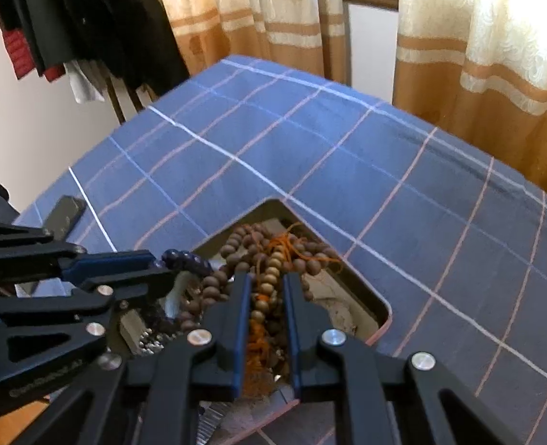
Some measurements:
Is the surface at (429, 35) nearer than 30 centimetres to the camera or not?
no
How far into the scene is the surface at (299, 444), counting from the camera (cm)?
18.0 centimetres
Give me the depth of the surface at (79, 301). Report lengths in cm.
10.1 centimetres
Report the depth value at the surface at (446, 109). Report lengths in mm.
636 millimetres
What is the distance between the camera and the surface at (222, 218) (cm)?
31.0 centimetres
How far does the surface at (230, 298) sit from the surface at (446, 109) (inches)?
30.8 inches
